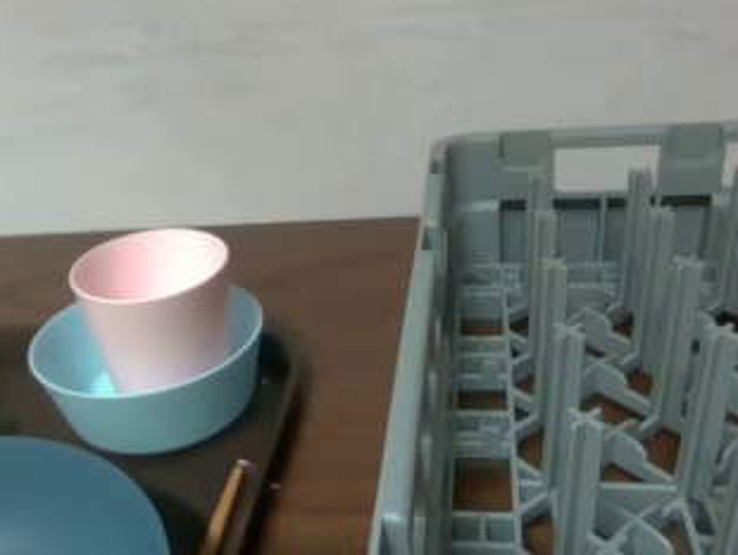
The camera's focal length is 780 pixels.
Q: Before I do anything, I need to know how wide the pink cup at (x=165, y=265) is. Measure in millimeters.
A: 65 millimeters
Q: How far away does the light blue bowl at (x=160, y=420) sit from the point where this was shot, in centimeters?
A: 36.1 centimeters
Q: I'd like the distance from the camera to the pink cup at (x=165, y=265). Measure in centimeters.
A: 39.1 centimeters
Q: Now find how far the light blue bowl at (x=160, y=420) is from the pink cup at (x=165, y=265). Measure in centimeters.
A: 8.1 centimeters
